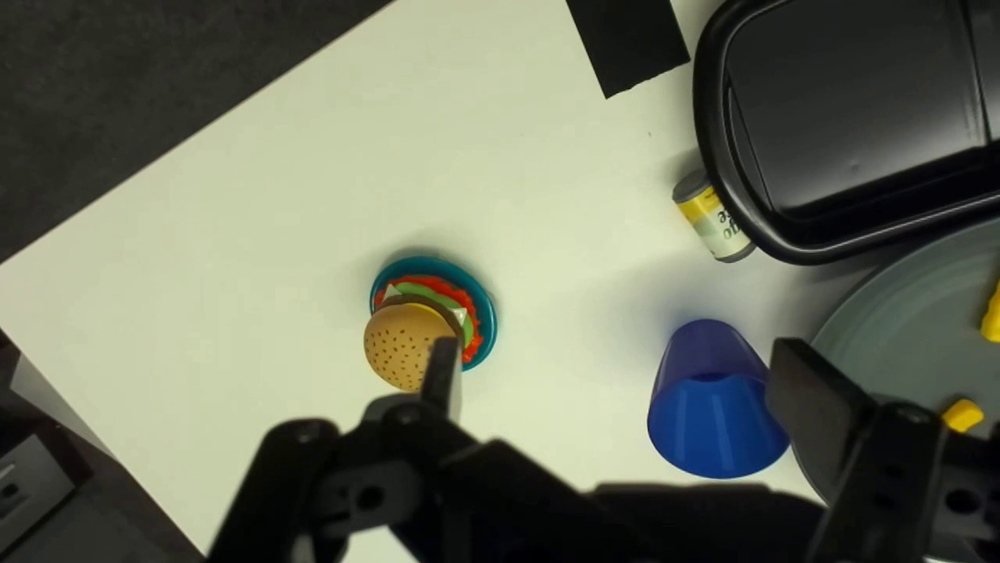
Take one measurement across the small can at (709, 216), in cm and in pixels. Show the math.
Actual span ≈ 5.7 cm
Endpoints: (684, 178), (739, 259)
Apparent span = √((739 − 684)² + (259 − 178)²) = 98 px
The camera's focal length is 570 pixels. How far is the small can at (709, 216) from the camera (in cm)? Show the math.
Distance from the camera = focal length × actual span / apparent span = 570 × 5.7 / 98 = 33.2 cm
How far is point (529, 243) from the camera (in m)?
0.390
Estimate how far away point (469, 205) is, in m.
0.387
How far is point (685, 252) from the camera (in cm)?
36.6
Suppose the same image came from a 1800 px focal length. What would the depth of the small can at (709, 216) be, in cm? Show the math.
Distance from the camera = focal length × actual span / apparent span = 1800 × 5.7 / 98 = 104.7 cm
